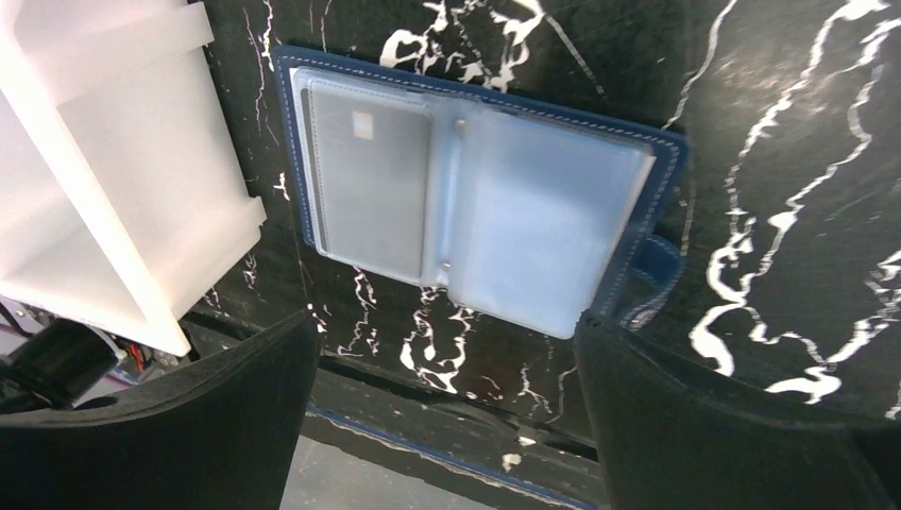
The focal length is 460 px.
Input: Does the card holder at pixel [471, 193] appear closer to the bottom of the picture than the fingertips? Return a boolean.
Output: False.
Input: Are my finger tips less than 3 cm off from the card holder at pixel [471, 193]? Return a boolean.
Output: false
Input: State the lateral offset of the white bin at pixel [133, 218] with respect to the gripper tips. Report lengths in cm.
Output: Looks like 12.6 cm to the left.
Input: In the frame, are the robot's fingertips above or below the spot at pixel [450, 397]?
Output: The robot's fingertips appear above the spot at pixel [450, 397] in the frame.
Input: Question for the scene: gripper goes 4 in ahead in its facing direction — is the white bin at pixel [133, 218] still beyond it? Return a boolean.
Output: false
